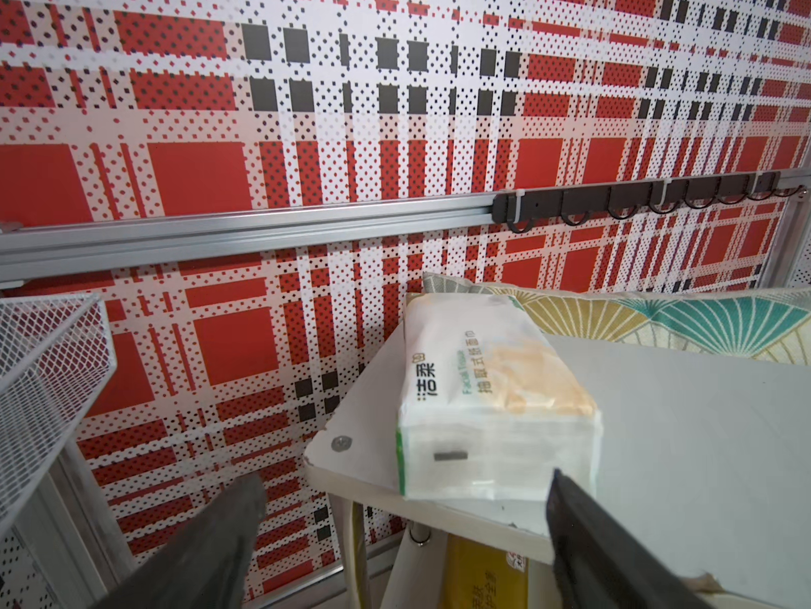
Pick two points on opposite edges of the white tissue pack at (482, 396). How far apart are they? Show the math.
Actual span ≈ 8.1 cm
Endpoints: (402, 395), (591, 398)
Span in pixels = √((591 - 402)² + (398 - 395)²) = 189 px
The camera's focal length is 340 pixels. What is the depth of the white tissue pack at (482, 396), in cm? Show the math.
Distance from the camera = focal length · actual span / span in pixels = 340 · 8.1 / 189 = 14.6 cm
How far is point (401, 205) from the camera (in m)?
0.325
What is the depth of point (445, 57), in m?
0.328
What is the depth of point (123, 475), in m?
0.341
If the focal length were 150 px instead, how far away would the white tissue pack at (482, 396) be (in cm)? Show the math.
Distance from the camera = focal length · actual span / span in pixels = 150 · 8.1 / 189 = 6.4 cm
